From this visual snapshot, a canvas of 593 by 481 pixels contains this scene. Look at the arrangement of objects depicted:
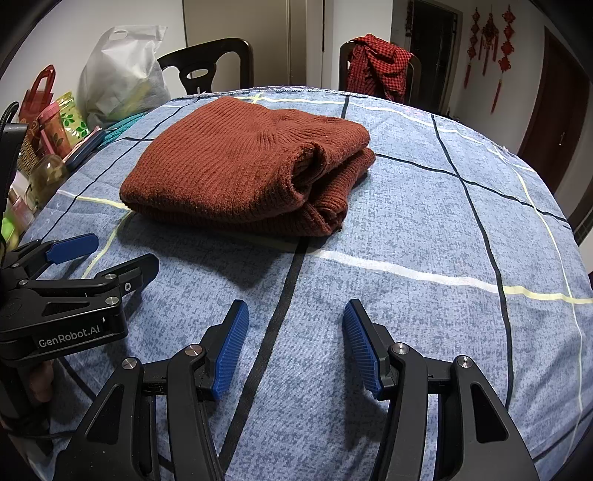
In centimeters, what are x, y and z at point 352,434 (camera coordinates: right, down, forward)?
(2.7, 8.8, 7.8)

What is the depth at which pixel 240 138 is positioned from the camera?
185 mm

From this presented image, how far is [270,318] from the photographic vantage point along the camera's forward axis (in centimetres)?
11.9

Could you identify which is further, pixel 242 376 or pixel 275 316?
pixel 275 316

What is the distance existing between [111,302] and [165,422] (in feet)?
0.22

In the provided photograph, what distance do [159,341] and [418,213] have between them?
0.696 ft

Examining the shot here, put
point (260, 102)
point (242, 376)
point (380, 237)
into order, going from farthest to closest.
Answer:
point (260, 102) > point (380, 237) > point (242, 376)

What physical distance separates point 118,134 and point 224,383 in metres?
0.61

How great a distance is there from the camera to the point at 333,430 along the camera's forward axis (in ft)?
0.27

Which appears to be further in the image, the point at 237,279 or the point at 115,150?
the point at 115,150

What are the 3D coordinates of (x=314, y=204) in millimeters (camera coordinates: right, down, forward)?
(12, -27, 138)

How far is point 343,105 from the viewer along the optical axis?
1.031 feet

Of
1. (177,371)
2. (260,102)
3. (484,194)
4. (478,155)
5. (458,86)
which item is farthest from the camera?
(458,86)

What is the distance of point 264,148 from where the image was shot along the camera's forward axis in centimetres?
16.6

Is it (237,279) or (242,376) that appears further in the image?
(237,279)

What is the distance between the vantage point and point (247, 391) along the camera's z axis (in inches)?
3.69

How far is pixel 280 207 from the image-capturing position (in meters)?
0.12

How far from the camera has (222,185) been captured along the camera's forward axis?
0.444 feet

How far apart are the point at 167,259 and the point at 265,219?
0.08m

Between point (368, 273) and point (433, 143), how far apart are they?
10.57 inches

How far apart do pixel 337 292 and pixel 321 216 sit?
4.7 centimetres

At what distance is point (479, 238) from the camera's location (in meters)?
0.15

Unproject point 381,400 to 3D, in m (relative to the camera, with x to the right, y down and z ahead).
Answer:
(0.030, 0.053, 0.063)
